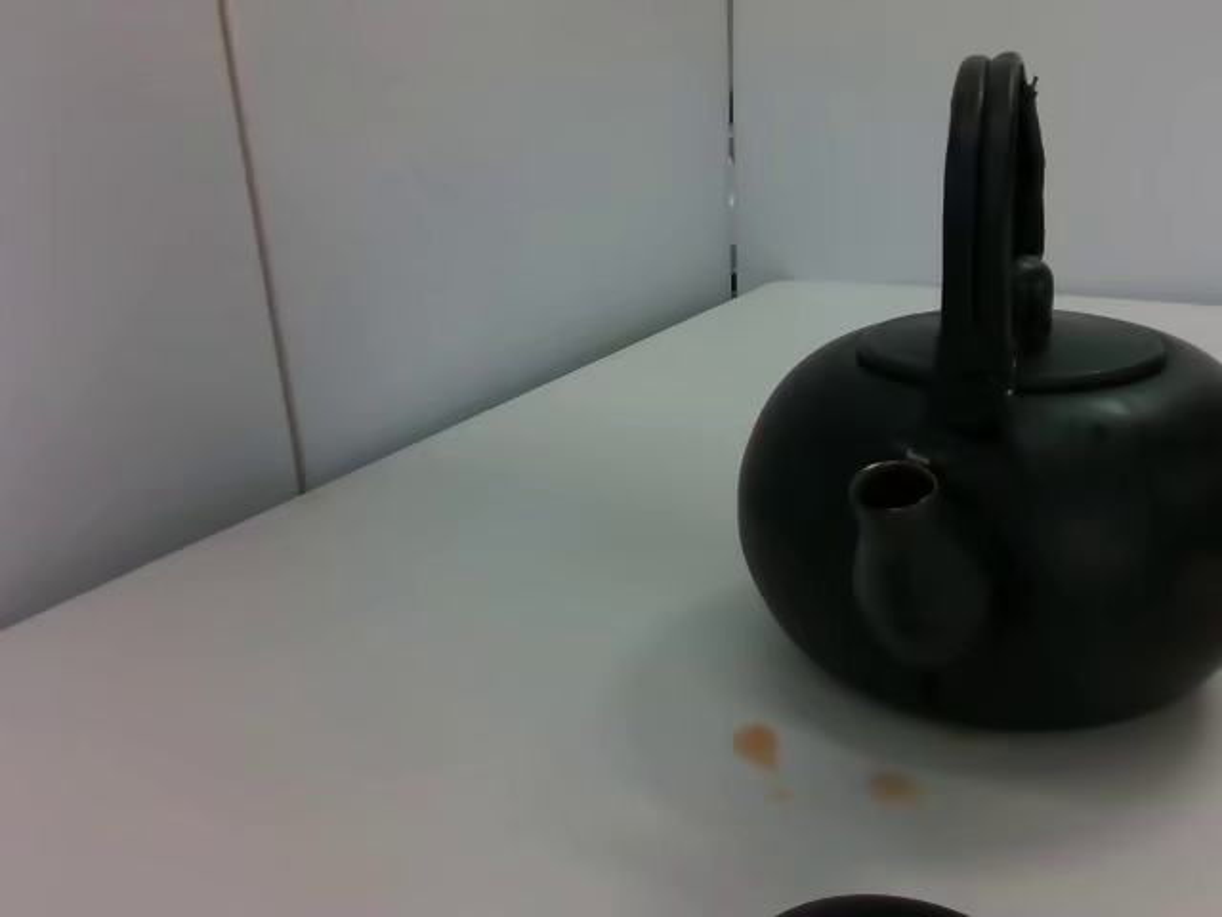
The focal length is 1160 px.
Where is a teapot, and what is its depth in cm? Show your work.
Location: (982, 478)
Edge pixels: (980, 58), (980, 726)
Span in pixels = 726 - 58 = 668 px
True span ≈ 15.4 cm
Distance from the camera = focal length · true span / span in pixels = 1160 · 15.4 / 668 = 26.7 cm
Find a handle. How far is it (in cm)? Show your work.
Location: (995, 272)
Edge pixels: (987, 428), (1008, 54)
Span in pixels = √((1008 - 987)² + (428 - 54)²) = 375 px
True span ≈ 8.3 cm
Distance from the camera = focal length · true span / span in pixels = 1160 · 8.3 / 375 = 25.7 cm
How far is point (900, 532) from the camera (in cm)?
21.2
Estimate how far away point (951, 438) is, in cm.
26.0
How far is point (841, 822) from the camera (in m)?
0.26
